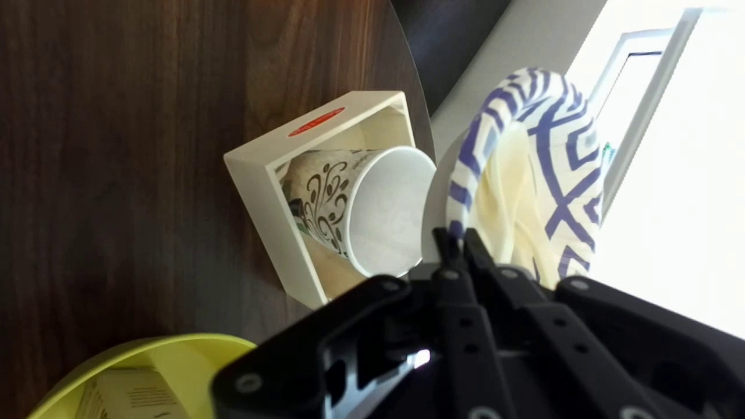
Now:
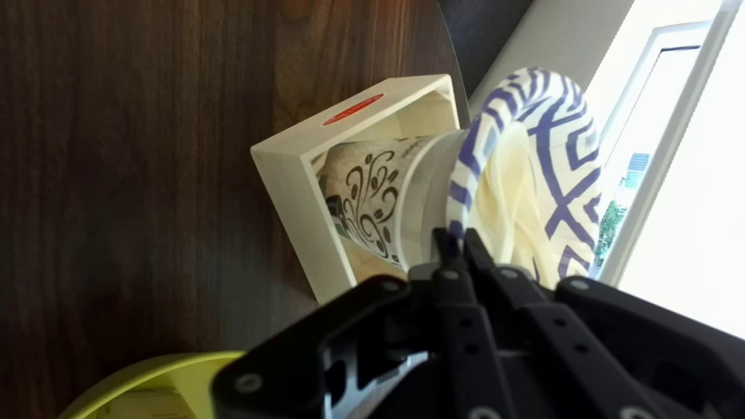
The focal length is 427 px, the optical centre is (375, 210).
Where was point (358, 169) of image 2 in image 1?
[317, 176]
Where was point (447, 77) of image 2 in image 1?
[401, 93]
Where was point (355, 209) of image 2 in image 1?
[314, 211]
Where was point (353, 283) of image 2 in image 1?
[314, 276]
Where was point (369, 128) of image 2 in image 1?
[333, 137]
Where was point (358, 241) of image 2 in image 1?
[317, 239]
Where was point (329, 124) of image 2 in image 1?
[293, 135]
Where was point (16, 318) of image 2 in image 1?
[14, 305]
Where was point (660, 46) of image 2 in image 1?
[627, 51]
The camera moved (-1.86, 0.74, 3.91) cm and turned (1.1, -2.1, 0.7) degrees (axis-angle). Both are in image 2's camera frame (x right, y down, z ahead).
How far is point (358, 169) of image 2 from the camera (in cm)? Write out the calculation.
Same point in image 1: (317, 176)
Lens distortion: small
Corrected for the turn = (317, 176) rotated by (-1.1, 2.1, -0.7) degrees = (333, 185)
Shift in x = 333 − 358 = -25 px
Pixels from centre = 333 − 375 = -42 px
Depth = (focal length × move right − pixels from centre × move ahead) / shift = (427 × (-1.86) − (-42) × 3.91) / (-25) = (-794.22 − (-164.22)) / (-25) = -630 / (-25) = 25.2 cm
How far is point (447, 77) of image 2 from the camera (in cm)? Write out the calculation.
Same point in image 1: (401, 93)
Lens distortion: small
Corrected for the turn = (401, 93) rotated by (-1.1, 2.1, -0.7) degrees = (415, 101)
Shift in x = 415 − 447 = -32 px
Pixels from centre = 415 − 375 = 40 px
Depth = (focal length × move right − pixels from centre × move ahead) / shift = (427 × (-1.86) − 40 × 3.91) / (-32) = (-794.22 − 156.4) / (-32) = -950.62 / (-32) = 29.7 cm
